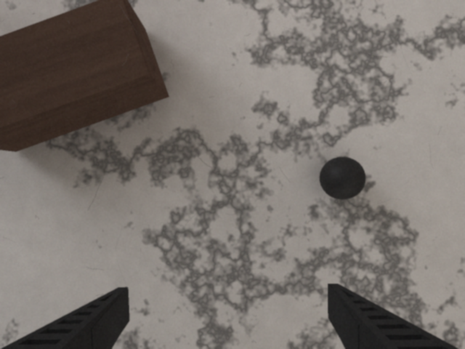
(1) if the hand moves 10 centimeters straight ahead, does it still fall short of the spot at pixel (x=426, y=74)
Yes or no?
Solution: no
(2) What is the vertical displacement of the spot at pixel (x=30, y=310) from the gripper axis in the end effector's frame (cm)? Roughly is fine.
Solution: Jog 3 centimeters down.
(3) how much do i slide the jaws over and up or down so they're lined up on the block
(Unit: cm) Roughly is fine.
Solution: 8 centimeters to the left and 12 centimeters up in the gripper's own frame.
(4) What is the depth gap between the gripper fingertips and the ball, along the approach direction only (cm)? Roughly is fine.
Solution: About 2 centimeters along the axis.
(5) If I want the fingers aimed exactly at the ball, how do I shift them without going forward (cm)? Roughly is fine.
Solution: The move is 7 centimeters to the right and 6 centimeters up.
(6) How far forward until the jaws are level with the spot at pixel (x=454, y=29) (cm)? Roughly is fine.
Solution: 6 centimeters more.
